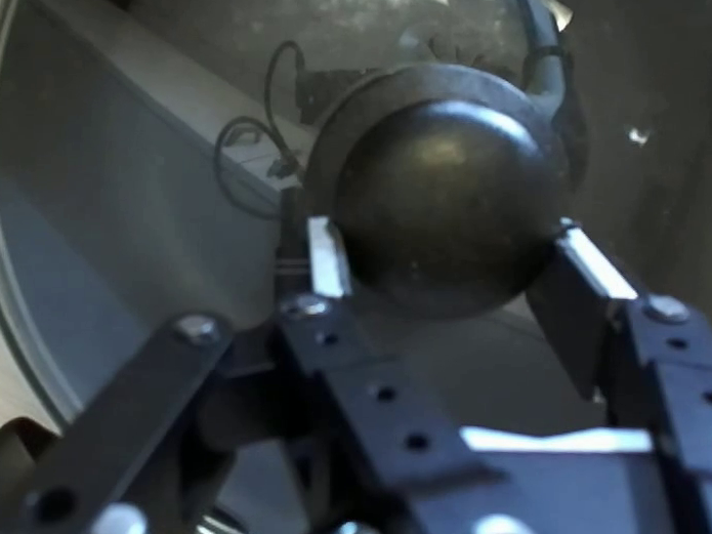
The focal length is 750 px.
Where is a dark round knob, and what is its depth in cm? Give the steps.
Location: (449, 190)
Endpoints: (334, 216), (563, 202)
Size in pixels = √((563 − 334)² + (216 − 202)²) = 229 px
Physical size ≈ 4.7 cm
Distance from the camera = focal length × physical size ÷ size in pixels = 750 × 4.7 ÷ 229 = 15.4 cm
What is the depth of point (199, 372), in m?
0.106
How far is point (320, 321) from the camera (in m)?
0.121
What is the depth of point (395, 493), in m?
0.081
